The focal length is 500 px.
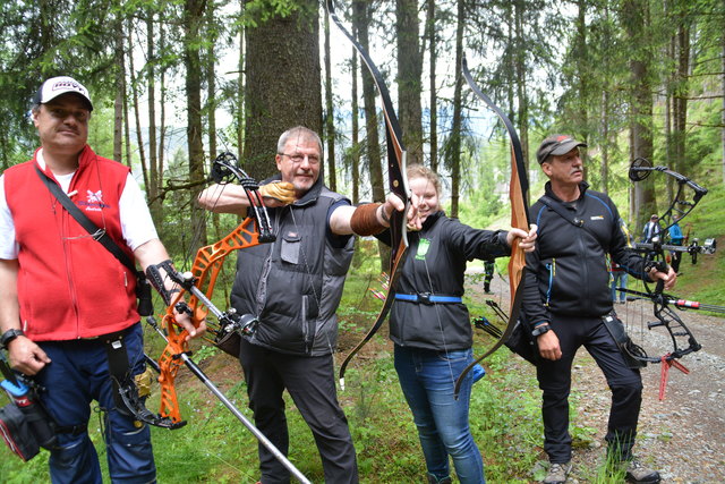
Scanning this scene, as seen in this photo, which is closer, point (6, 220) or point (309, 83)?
point (6, 220)

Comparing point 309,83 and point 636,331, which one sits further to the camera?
point 636,331

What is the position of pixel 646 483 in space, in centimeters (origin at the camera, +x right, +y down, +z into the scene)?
(169, 144, 300)

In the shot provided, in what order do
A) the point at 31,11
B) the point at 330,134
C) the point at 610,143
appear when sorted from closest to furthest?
the point at 31,11, the point at 330,134, the point at 610,143

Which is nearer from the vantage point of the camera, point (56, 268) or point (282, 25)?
point (56, 268)

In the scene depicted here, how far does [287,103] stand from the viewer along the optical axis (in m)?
4.39

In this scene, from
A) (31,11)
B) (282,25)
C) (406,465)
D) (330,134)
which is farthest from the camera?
(330,134)

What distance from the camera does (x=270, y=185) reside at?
91.2 inches

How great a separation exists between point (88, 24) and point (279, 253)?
330 cm

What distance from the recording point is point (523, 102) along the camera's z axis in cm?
662

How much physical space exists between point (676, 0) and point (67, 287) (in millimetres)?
11143

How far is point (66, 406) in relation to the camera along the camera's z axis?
7.22 feet

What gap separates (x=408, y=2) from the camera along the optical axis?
6.78m

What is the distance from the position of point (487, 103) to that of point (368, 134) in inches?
216

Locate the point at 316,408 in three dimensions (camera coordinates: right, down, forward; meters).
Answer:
(-0.22, 0.78, 2.36)

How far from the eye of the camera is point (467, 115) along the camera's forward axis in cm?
714

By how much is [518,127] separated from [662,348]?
11.6 feet

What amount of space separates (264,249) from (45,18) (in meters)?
4.55

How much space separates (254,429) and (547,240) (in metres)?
1.93

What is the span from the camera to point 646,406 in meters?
4.47

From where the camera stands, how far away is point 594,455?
3.44 metres

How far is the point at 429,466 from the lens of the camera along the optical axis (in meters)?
2.68

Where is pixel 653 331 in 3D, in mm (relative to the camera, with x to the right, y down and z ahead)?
(4635, 1428, 8023)
